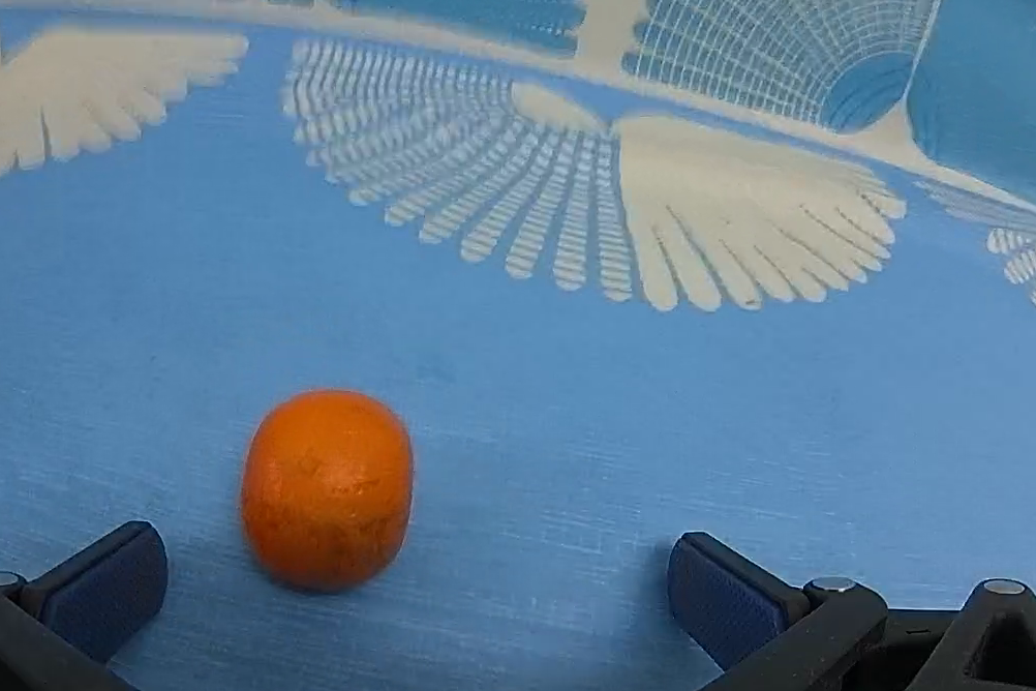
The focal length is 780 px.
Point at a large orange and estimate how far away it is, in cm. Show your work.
Location: (330, 459)
Edge pixels: (319, 590), (333, 390)
Apparent span = sqrt((333 - 319)^2 + (590 - 390)^2) = 200 px
Physical span: about 3.6 cm
Distance = focal length * physical span / apparent span = 780 * 3.6 / 200 = 14.0 cm
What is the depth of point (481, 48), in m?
0.330
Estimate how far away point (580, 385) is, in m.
0.189
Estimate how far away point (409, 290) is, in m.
0.214
